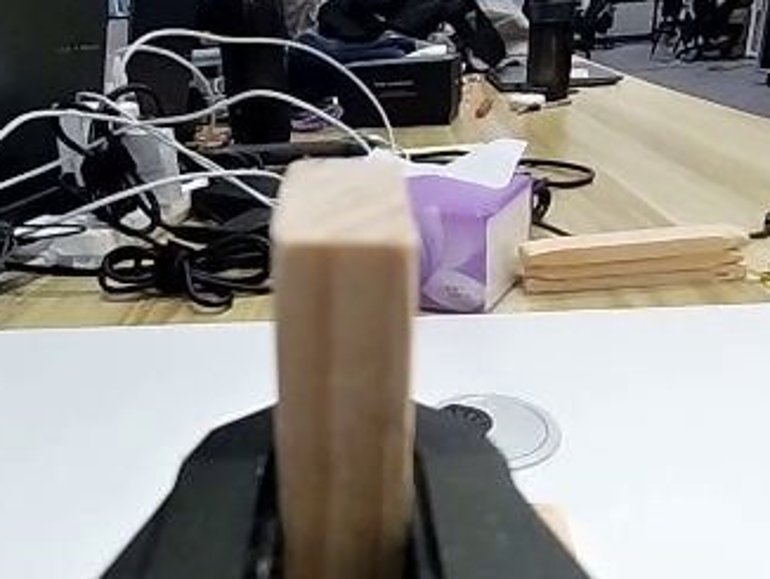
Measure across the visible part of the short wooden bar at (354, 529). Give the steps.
Real size ≈ 1.2 cm
Opposite edges: (282, 529), (407, 529)
Size in the image = 407 − 282 = 125 px
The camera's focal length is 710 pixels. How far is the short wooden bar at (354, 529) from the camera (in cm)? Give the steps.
Depth = focal length × real size ÷ size in the image = 710 × 1.2 ÷ 125 = 6.8 cm
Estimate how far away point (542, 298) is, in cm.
38.8
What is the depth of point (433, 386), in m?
0.282
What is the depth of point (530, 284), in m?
0.395
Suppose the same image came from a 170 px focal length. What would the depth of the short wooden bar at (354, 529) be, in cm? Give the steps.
Depth = focal length × real size ÷ size in the image = 170 × 1.2 ÷ 125 = 1.6 cm
